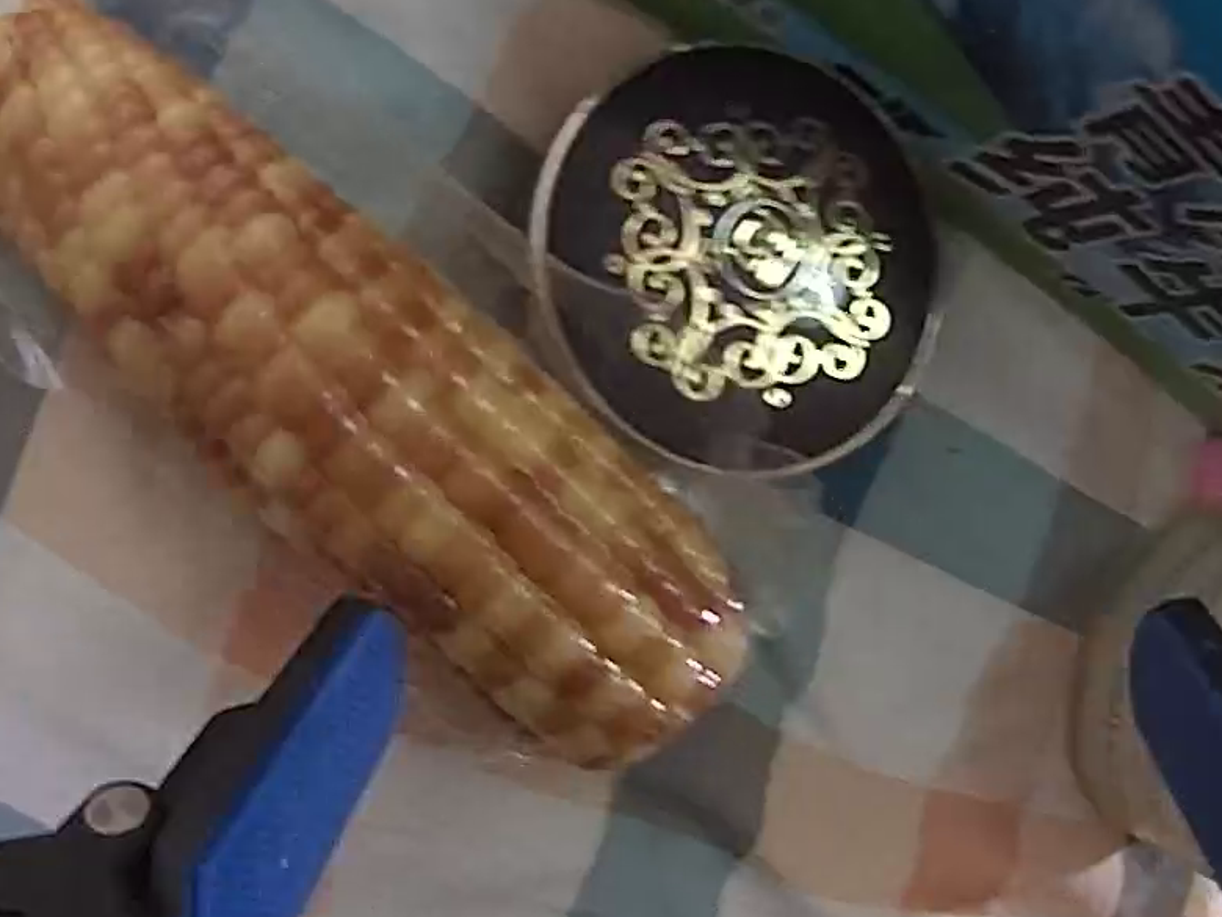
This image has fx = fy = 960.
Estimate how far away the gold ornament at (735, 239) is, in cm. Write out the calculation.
True span ≈ 6.9 cm
Edge pixels: (694, 468), (769, 54)
Apparent span = √((769 - 694)² + (468 - 54)²) = 421 px
Depth = focal length × true span / apparent span = 960 × 6.9 / 421 = 15.7 cm
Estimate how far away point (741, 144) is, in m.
0.153
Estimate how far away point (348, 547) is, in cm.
10.9
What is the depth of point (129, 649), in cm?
11.4
